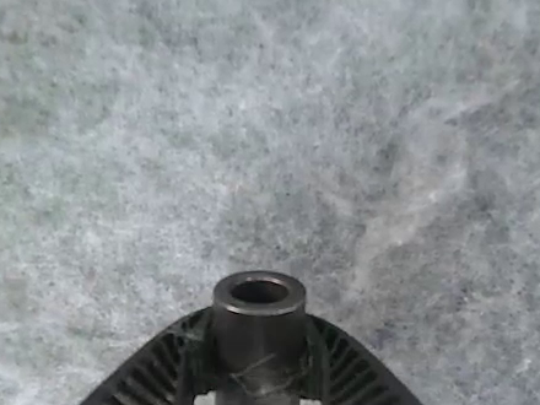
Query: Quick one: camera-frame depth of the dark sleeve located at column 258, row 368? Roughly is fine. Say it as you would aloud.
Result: eleven centimetres
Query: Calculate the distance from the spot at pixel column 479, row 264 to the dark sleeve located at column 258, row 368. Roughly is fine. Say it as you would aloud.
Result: six centimetres
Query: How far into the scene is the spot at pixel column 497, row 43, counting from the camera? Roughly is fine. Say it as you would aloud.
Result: thirteen centimetres
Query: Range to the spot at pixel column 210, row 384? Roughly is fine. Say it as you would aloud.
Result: eleven centimetres
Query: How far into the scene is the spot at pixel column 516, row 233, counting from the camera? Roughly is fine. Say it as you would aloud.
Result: thirteen centimetres
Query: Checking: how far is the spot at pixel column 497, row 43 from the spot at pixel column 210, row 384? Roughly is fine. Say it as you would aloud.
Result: ten centimetres
